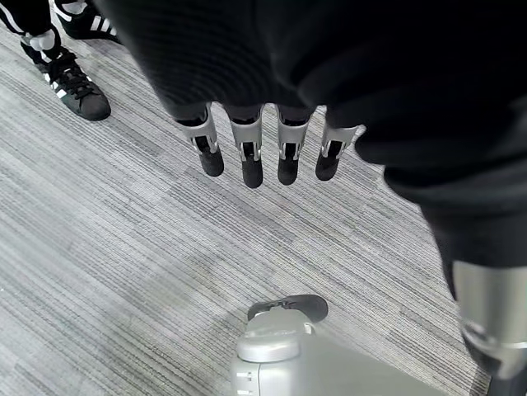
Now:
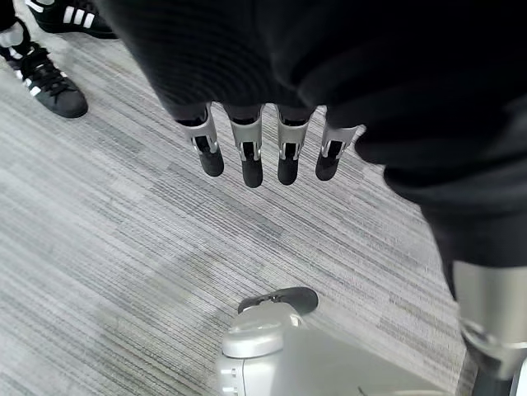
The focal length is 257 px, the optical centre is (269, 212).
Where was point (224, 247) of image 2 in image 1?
[236, 251]
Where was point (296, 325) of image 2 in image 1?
[309, 333]
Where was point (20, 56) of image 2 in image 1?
[50, 60]
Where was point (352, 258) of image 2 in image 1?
[364, 268]
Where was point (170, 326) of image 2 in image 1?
[180, 327]
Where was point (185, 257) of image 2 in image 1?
[198, 260]
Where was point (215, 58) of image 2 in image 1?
on the gripper
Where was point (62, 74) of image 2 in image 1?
[88, 78]
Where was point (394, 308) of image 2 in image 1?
[404, 320]
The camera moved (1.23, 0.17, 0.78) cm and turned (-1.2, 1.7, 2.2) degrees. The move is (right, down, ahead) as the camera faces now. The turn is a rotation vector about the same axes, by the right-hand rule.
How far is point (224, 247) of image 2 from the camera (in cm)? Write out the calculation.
Match in image 1: (236, 251)
Lens distortion: small
With the camera's turn undone = (236, 251) rotated by (1.2, -1.7, -2.2) degrees = (230, 247)
Disparity in x = 230 - 224 = 6 px, too small to triangulate
Depth ~ 57.5 cm
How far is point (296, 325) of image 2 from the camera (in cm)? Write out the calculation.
Match in image 1: (309, 333)
Lens distortion: small
With the camera's turn undone = (309, 333) rotated by (1.2, -1.7, -2.2) degrees = (305, 325)
Disparity in x = 305 - 296 = 9 px, too small to triangulate
Depth ~ 29.9 cm
